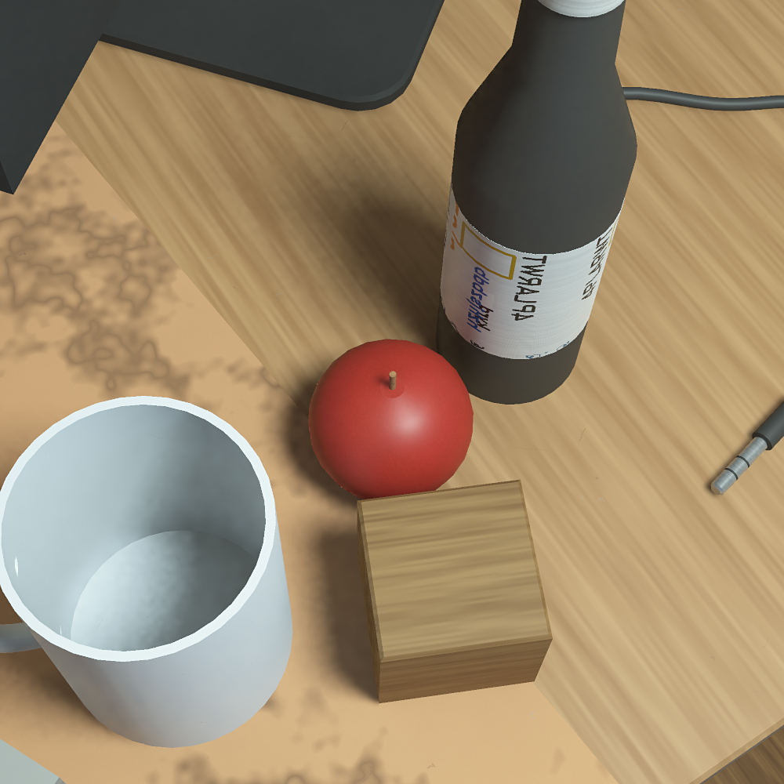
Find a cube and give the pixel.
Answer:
(451,590)

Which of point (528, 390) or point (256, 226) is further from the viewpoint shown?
point (256, 226)

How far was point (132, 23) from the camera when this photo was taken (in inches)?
25.24

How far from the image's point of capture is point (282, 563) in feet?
1.506

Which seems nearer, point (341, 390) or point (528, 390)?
point (341, 390)

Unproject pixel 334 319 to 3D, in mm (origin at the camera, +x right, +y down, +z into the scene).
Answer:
(-24, -31, 585)

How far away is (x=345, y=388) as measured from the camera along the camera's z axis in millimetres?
508

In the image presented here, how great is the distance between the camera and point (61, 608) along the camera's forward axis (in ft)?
1.641

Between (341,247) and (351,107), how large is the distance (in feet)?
0.237

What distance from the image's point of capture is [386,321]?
58.5cm

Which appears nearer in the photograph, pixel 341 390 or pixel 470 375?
pixel 341 390

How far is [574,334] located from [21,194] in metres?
0.252

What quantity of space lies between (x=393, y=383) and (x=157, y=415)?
0.311ft

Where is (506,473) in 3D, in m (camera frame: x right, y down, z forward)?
(0.046, 0.032, 0.555)

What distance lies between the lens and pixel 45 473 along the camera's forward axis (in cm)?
44.3

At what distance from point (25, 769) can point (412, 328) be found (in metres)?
0.234

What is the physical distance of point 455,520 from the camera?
48.1cm

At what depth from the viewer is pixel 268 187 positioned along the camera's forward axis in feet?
2.015
